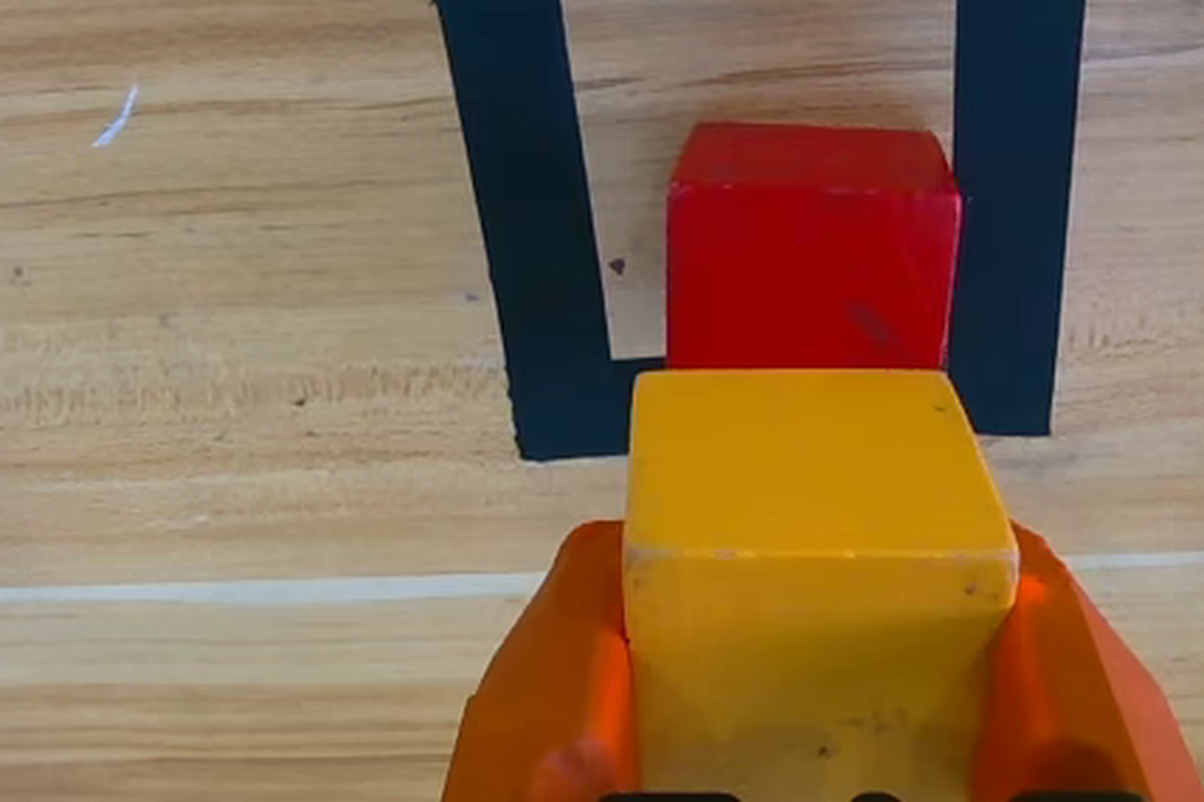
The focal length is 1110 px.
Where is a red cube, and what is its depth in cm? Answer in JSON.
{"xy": [808, 249], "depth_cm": 15.0}
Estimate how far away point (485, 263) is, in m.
0.197
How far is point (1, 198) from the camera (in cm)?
19.4
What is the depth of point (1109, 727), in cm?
10.2
